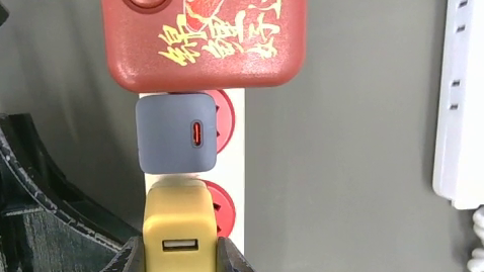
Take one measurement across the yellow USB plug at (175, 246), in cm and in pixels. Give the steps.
True size ~ 2.3 cm
Edges: (145, 246), (216, 246)
Apparent size = 216 - 145 = 71 px
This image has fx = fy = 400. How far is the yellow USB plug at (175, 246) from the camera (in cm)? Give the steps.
Distance = focal length * true size / apparent size = 400 * 2.3 / 71 = 13.0 cm
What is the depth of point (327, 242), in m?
0.256
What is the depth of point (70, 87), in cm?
23.3
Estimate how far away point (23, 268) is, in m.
0.164
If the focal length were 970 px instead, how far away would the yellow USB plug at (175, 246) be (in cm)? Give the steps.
Distance = focal length * true size / apparent size = 970 * 2.3 / 71 = 31.4 cm
